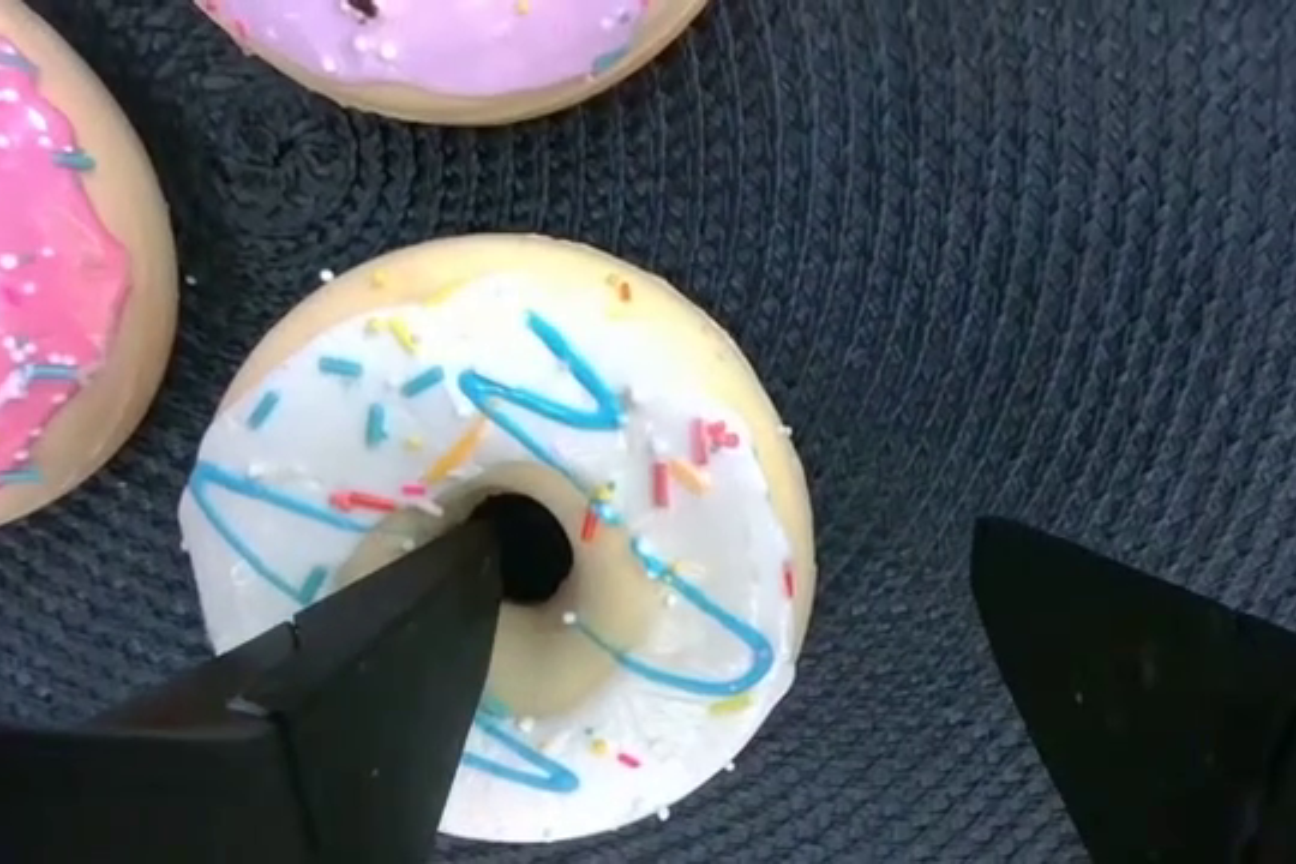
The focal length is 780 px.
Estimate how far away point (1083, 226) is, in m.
0.108
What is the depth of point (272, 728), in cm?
5.6
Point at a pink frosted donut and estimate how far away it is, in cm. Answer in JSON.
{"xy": [44, 286], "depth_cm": 9.1}
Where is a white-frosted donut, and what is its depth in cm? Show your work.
Location: (498, 368)
Edge pixels: (273, 332), (761, 721)
Apparent size = sqrt((761 - 273)^2 + (721 - 332)^2) = 624 px
Physical size: about 7.1 cm
Distance = focal length * physical size / apparent size = 780 * 7.1 / 624 = 8.9 cm
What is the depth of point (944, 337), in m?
0.112
